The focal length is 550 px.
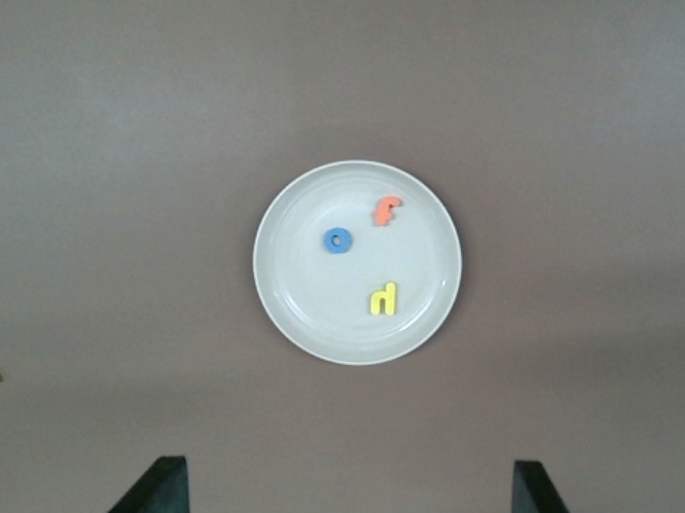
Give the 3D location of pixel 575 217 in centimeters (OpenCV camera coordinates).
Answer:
(22.7, -3.8, 52.0)

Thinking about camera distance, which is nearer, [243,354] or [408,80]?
[408,80]

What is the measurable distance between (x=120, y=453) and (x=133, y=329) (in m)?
0.143

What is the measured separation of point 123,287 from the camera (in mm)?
584

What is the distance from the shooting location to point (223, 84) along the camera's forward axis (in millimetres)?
541

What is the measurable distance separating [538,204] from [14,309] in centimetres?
54.6

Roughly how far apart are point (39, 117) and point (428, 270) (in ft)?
1.340

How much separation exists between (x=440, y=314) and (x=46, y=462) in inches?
18.21

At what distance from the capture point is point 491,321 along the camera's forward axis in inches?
21.44

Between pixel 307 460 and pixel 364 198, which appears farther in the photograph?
pixel 307 460

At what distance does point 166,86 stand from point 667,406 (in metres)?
0.595

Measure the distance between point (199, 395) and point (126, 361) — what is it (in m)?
0.084

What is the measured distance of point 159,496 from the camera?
13.3 cm

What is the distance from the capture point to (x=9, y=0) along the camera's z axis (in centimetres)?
55.3

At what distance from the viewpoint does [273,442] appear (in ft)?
1.943

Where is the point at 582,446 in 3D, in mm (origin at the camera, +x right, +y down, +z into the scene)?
(252, 200, 552)

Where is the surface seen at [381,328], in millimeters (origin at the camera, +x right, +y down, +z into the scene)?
(40, 73, 554)

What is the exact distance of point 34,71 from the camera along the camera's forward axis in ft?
1.838

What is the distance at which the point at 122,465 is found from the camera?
617mm

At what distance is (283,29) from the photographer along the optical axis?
0.526 m

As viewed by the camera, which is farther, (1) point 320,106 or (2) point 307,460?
(2) point 307,460
